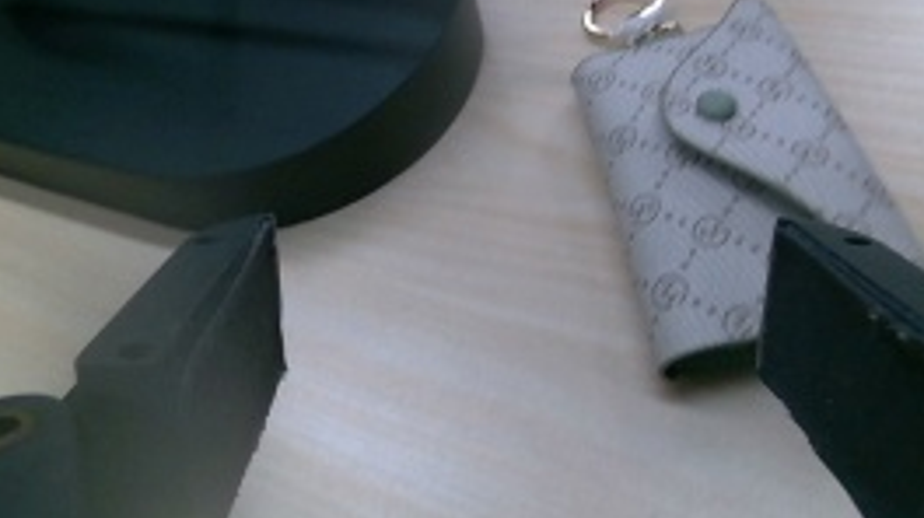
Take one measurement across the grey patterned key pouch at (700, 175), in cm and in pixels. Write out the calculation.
True span: about 6.1 cm
Opposite edges: (622, 220), (826, 105)
Span in pixels = sqrt((826 - 622)^2 + (220 - 105)^2) = 234 px
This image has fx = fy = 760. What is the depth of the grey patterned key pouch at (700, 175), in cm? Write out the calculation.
Depth = focal length * true span / span in pixels = 760 * 6.1 / 234 = 19.8 cm
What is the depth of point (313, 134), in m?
0.262
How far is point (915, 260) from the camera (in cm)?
16.8
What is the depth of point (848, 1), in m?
0.250
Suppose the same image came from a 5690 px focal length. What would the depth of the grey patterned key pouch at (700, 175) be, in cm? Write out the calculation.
Depth = focal length * true span / span in pixels = 5690 * 6.1 / 234 = 148.3 cm
